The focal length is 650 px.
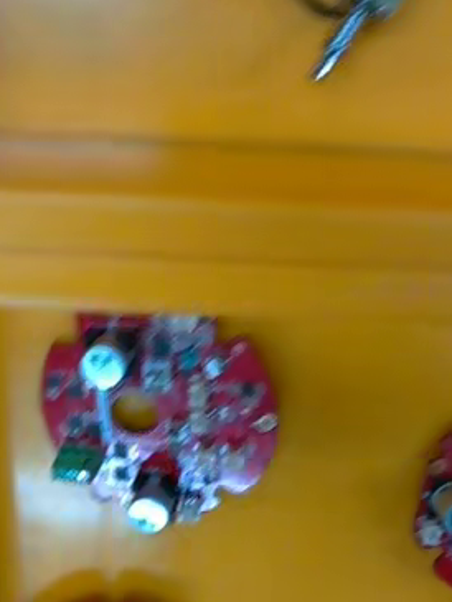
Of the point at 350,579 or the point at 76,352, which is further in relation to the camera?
the point at 350,579

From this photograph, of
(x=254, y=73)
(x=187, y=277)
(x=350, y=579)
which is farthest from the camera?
(x=350, y=579)

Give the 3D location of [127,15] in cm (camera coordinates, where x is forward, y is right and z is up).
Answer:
(20.0, -3.0, 8.7)

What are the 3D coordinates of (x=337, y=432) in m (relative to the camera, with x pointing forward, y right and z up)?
(0.259, 0.044, -0.053)

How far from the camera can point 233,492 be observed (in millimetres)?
249

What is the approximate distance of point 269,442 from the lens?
24.1cm

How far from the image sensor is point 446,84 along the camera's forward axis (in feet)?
0.70

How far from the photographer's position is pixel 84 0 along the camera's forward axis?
19.8 centimetres

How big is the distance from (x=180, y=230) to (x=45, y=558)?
190 mm

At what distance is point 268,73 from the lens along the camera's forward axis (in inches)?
8.21

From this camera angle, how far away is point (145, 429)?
0.808ft

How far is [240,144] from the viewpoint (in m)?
0.21

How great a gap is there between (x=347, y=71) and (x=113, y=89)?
0.242 ft

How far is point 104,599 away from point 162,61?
0.23 meters

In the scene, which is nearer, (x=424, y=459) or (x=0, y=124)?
(x=0, y=124)

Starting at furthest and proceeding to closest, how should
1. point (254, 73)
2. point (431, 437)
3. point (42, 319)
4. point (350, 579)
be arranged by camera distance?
1. point (350, 579)
2. point (431, 437)
3. point (42, 319)
4. point (254, 73)

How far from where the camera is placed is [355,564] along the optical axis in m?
0.28

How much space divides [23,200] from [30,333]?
9.5 cm

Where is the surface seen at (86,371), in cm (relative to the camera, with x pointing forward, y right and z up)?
(21.9, -4.8, -2.4)

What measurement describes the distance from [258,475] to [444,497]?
0.242ft

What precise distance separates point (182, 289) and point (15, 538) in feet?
0.56

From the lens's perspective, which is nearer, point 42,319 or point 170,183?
point 170,183

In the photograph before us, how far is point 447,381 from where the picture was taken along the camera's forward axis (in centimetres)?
25.3
